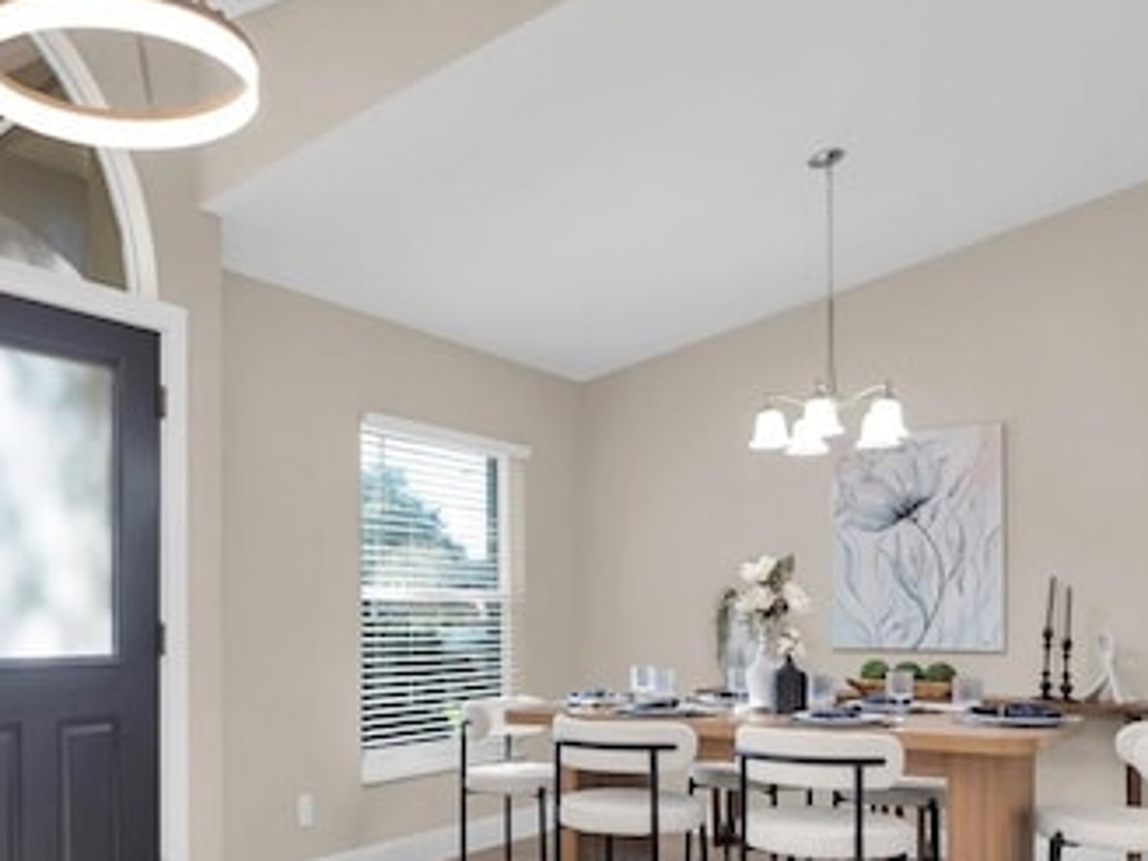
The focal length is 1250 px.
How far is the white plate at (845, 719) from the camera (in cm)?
437.9
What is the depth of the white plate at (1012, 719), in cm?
420.1
